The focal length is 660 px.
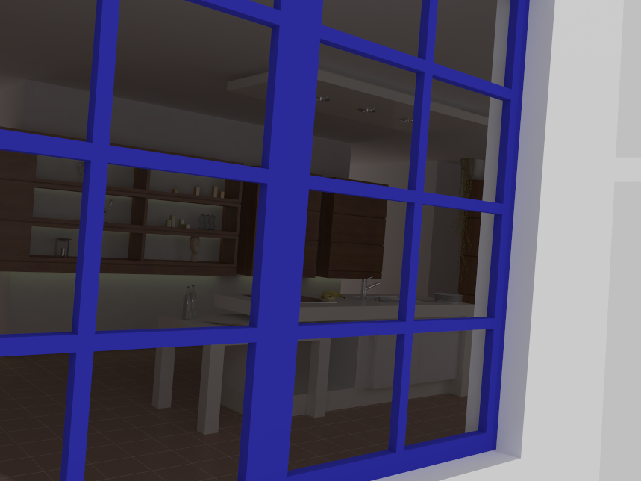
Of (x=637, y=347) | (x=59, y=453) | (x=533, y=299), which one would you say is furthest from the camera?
(x=59, y=453)

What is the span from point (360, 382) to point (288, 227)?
391cm

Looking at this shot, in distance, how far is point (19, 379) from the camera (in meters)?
5.16

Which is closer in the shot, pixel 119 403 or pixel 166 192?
pixel 119 403

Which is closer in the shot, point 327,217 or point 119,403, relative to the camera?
point 119,403

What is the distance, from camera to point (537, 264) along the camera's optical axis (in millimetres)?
1934

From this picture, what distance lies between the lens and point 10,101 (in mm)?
6208

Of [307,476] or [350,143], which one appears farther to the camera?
[350,143]

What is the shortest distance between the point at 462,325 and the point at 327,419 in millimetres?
3077

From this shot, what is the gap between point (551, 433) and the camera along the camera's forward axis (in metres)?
2.03

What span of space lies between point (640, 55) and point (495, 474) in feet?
4.86

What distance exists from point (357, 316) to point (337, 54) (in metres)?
1.88

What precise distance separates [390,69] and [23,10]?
2375mm

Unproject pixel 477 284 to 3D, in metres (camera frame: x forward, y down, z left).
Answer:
(2.08, 0.14, -0.49)

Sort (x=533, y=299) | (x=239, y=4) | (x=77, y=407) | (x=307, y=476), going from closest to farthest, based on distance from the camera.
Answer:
(x=77, y=407) < (x=239, y=4) < (x=307, y=476) < (x=533, y=299)

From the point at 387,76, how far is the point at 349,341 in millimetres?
2001

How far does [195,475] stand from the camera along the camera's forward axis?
3.48 meters

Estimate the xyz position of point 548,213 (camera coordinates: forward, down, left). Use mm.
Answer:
(1954, -78, -668)

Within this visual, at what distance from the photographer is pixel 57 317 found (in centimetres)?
618

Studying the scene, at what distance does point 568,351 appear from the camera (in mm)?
2070

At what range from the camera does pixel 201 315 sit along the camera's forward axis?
489 centimetres

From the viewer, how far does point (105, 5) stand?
115 centimetres

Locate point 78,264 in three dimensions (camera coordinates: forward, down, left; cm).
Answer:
(117, 4, 43)
